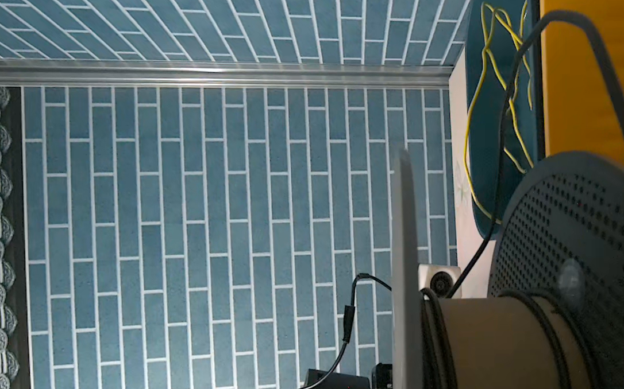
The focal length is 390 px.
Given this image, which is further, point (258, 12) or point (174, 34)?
point (174, 34)

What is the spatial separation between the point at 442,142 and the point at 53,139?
2.505 feet

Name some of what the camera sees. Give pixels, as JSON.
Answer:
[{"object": "black cable", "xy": [564, 384]}]

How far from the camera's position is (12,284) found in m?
0.883

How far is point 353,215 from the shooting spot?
82.9 centimetres

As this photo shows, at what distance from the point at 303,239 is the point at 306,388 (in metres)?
0.499

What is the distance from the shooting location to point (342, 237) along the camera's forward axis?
32.39 inches

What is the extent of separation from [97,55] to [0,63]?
0.176 meters

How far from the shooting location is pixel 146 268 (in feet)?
2.816

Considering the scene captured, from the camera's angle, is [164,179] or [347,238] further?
[164,179]

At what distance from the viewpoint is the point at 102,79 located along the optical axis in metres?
0.919

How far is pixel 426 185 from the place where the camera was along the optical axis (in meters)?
0.822

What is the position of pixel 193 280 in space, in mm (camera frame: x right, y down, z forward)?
(-226, 168, 843)

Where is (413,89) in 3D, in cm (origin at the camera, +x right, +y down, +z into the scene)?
(22.6, -21.0, 85.8)

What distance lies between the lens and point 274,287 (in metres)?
0.821

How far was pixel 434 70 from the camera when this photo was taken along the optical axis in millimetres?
838

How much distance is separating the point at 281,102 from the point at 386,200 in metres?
0.287

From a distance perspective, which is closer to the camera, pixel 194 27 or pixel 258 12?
pixel 258 12
